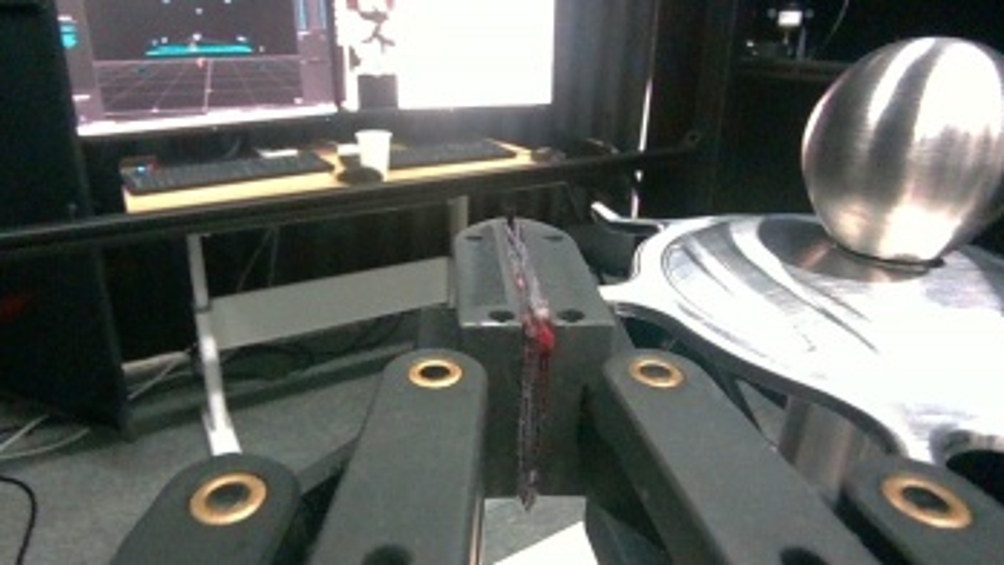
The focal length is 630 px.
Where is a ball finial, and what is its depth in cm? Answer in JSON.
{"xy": [921, 145], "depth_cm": 9.7}
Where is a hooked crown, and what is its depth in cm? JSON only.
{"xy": [846, 327], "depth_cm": 9.3}
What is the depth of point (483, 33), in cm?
170.2
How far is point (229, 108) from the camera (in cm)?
147.4
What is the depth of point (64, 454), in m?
1.67
